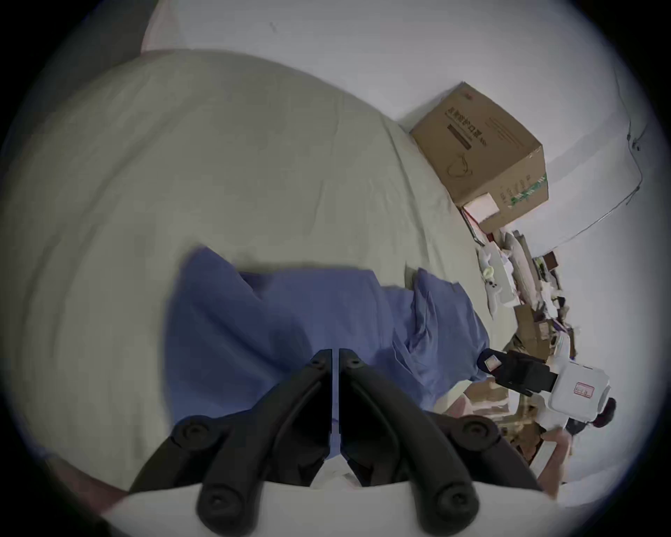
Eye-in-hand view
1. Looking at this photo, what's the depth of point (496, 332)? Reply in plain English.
Along the camera's viewing axis, point (496, 332) is 47.9 cm out.
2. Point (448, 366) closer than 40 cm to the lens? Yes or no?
Yes.
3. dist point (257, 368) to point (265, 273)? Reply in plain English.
Between point (257, 368) and point (265, 273), the distance is 7.9 cm.
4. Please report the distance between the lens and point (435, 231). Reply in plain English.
Point (435, 231) appears at a camera distance of 42.1 cm.
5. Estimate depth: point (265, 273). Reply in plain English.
Point (265, 273) appears at a camera distance of 16.5 cm.
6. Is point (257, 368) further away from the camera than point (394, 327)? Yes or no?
No.
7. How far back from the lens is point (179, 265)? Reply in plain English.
The estimated depth of point (179, 265) from the camera is 12.4 cm.
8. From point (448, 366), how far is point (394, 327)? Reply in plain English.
Taking depth into account, point (448, 366) and point (394, 327) are 12.2 cm apart.
